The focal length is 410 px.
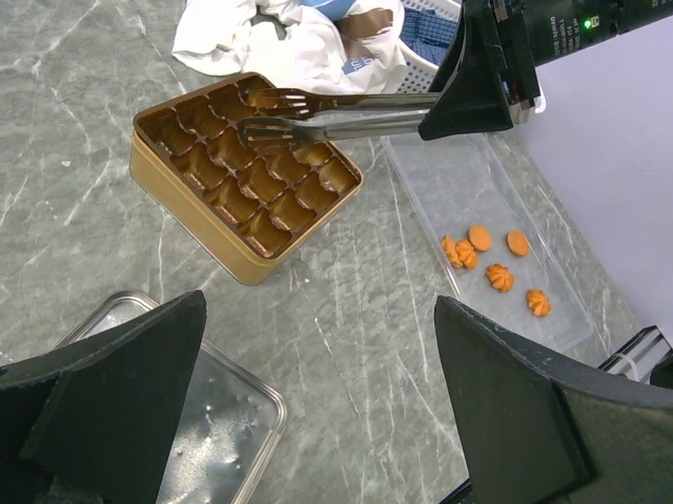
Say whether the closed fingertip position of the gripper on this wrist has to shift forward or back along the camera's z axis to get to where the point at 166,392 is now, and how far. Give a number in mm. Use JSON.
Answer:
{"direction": "back", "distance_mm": 32}

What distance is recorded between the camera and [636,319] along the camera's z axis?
0.72 meters

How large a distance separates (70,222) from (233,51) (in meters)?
0.30

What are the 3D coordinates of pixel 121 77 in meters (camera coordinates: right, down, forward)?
(-0.239, -0.199, 0.455)

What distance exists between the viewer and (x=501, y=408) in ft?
0.29

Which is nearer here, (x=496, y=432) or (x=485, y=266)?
(x=496, y=432)

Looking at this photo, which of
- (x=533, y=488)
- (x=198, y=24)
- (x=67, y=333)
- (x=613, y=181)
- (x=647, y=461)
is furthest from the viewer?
(x=613, y=181)

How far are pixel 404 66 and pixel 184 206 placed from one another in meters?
0.39

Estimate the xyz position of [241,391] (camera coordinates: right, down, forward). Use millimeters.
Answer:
(-83, 120, 362)

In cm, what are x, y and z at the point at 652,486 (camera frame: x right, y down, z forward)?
(4.0, 3.0, 5.2)

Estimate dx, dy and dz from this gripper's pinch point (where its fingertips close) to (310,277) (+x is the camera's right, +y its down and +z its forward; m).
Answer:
(-0.020, 0.007, 0.300)

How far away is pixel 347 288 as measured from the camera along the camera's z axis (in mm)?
464

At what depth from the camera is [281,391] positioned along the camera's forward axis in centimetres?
37.8

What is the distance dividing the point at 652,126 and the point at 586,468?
81.9 centimetres

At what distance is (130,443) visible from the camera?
9.7 cm

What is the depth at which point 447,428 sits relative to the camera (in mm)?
441

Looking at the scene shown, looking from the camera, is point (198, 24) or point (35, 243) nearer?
point (35, 243)

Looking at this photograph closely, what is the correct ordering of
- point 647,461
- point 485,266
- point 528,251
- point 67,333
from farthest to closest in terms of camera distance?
1. point 528,251
2. point 485,266
3. point 67,333
4. point 647,461

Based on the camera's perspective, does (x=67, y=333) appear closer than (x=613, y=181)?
Yes

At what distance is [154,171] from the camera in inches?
14.71

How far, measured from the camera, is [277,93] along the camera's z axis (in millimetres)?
450

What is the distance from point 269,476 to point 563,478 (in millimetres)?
326

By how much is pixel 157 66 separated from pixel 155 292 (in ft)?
0.94

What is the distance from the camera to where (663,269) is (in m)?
0.70

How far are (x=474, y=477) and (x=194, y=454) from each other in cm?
28.2

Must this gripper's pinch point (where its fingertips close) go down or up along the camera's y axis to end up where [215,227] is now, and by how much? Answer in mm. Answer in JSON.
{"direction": "up", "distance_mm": 42}

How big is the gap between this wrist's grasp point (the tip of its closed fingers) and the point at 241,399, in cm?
24.8
